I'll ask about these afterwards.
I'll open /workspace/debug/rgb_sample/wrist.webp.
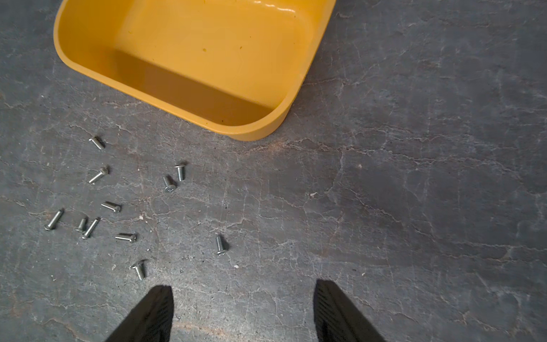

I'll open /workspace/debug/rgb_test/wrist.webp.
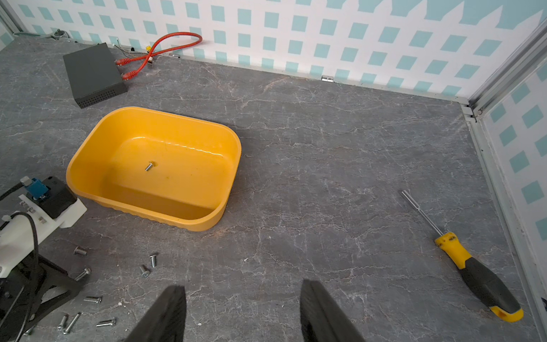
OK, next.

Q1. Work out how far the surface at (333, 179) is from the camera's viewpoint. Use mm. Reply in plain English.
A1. I'd say 438mm.

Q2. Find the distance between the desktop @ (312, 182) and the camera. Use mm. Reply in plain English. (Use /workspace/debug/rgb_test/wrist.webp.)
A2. Close to 429mm.

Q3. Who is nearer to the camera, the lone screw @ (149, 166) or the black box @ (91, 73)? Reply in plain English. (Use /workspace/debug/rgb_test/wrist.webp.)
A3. The lone screw.

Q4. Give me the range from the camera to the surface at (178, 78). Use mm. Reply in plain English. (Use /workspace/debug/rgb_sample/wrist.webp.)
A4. 254mm from the camera.

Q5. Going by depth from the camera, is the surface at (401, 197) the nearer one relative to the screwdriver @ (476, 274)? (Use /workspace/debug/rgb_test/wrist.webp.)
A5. no

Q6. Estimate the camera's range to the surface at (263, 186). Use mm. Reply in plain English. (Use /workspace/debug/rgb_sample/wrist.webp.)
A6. The depth is 233mm.

